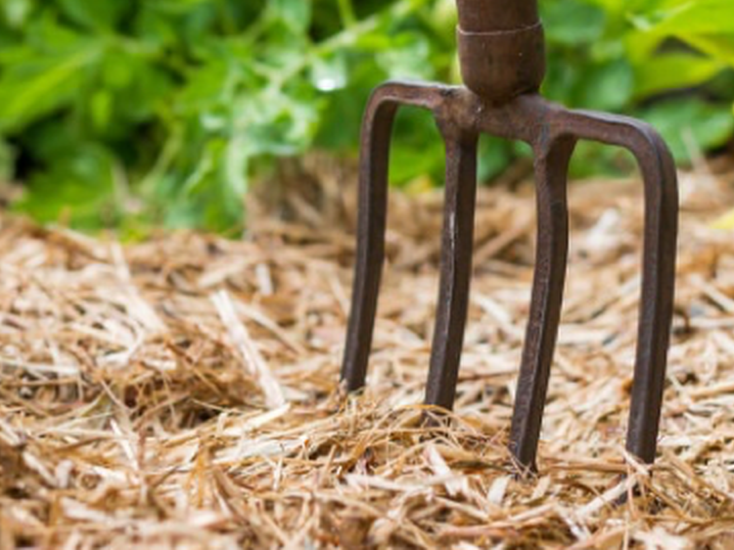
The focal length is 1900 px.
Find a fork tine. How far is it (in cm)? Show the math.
Pixel: (542, 297)
Opposite edges: (526, 465), (559, 138)
Size in pixels = √((559 - 526)² + (465 - 138)²) = 329 px
Actual size ≈ 15.4 cm
Distance from the camera = focal length · actual size / size in pixels = 1900 · 15.4 / 329 = 88.9 cm
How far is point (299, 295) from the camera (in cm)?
116.5
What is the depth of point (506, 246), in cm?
125.5
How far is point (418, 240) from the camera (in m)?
1.262
